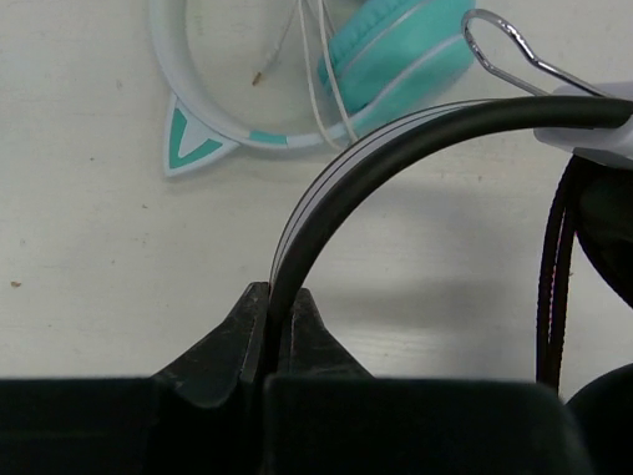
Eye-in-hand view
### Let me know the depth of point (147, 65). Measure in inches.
around 12.4 inches

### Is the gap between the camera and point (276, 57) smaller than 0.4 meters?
yes

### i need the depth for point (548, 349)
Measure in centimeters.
around 19.1 centimeters

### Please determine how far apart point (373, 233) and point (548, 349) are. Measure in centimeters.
around 14.6 centimeters

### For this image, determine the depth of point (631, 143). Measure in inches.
around 4.8 inches

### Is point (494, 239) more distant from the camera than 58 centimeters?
no

